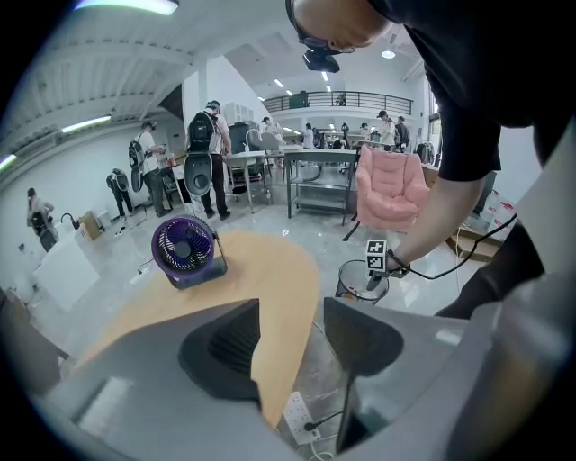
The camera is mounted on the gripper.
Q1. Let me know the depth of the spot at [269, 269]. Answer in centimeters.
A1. 37.1 centimetres

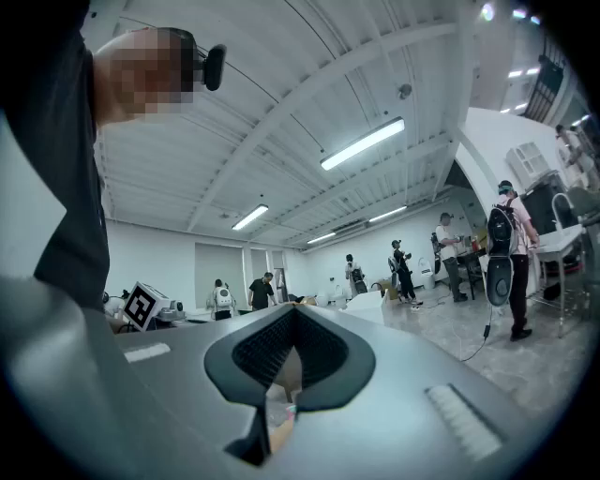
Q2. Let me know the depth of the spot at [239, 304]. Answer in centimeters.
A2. 375.0 centimetres

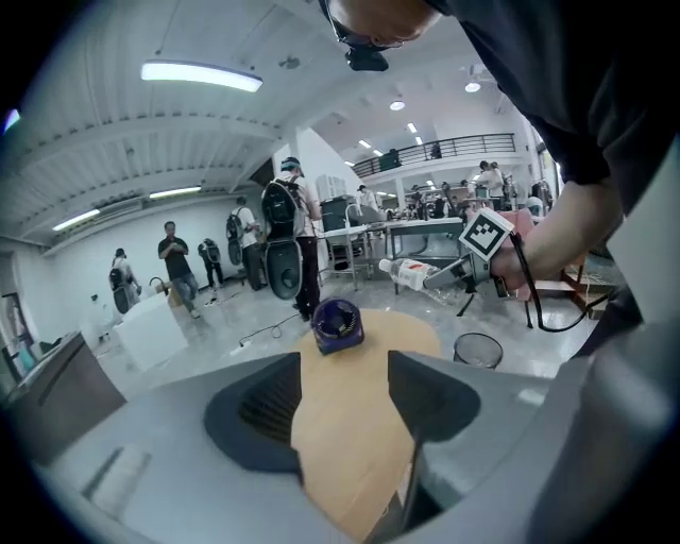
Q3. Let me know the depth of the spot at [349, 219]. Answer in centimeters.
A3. 238.1 centimetres

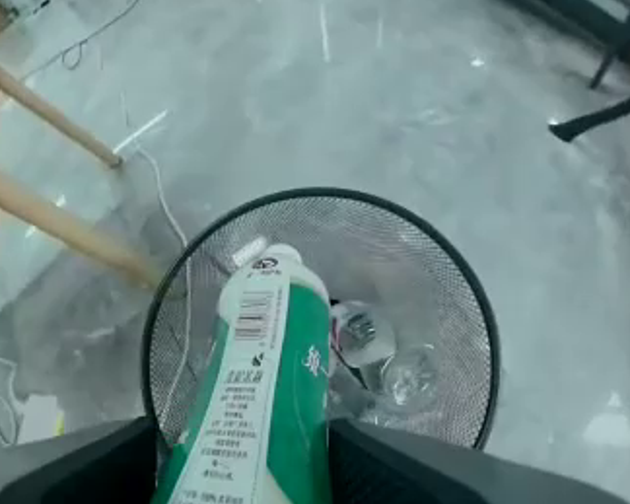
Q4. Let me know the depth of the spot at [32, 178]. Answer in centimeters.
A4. 64.0 centimetres

